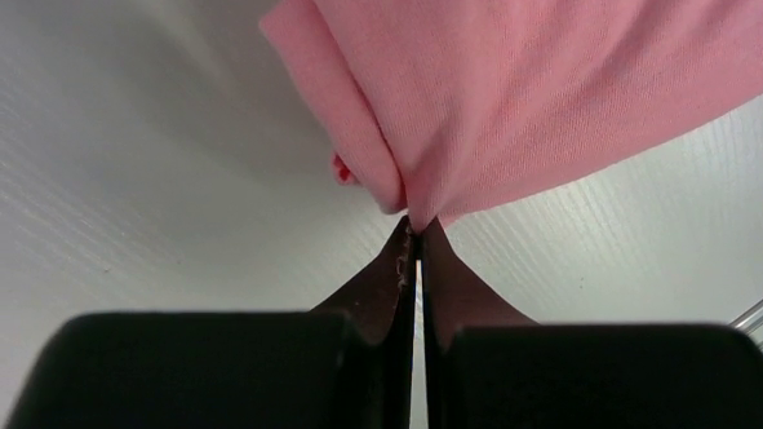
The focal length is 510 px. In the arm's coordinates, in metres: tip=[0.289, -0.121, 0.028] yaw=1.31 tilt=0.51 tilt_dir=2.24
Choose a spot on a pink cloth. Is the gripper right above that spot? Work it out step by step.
Pink cloth: pixel (509, 21)
Where the gripper would land: (392, 187)
Gap right in the picture ≈ 0.018 m
Gap up in the picture ≈ 0.060 m
Picture right, in the arm's axes = (cos(yaw), sin(yaw)) = (cos(1.31), sin(1.31)) = (0.258, 0.966)
Picture up, in the arm's axes = (-sin(yaw), cos(yaw)) = (-0.966, 0.258)
Move = gap right * picture right + gap up * picture up = 0.018 * (0.258, 0.966) + 0.060 * (-0.966, 0.258) = (-0.053, 0.033) m
New position = tip + move = (0.289, -0.121) + (-0.053, 0.033) = (0.236, -0.088) m
Length of the move = sqrt((-0.053)^2 + 0.033^2) = 0.062 m
Lined up (within 0.02 m)? 0.062 >= 0.02, so no
